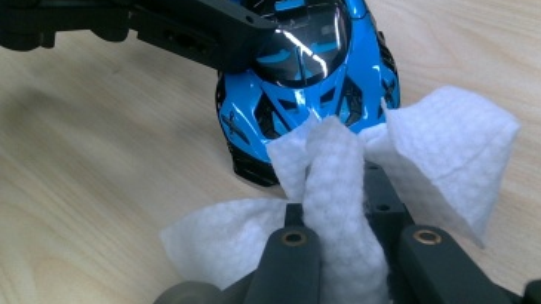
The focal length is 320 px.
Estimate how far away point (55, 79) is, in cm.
17.3
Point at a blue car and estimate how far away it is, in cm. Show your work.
Location: (322, 74)
Opposite edges: (217, 87), (397, 87)
Span in pixels = 397 - 217 = 180 px
Actual span ≈ 6.6 cm
Depth = focal length × actual span / span in pixels = 320 × 6.6 / 180 = 11.7 cm
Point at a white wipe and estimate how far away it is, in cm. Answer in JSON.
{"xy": [426, 149], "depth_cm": 8.4}
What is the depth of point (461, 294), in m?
0.050
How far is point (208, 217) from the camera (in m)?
0.088
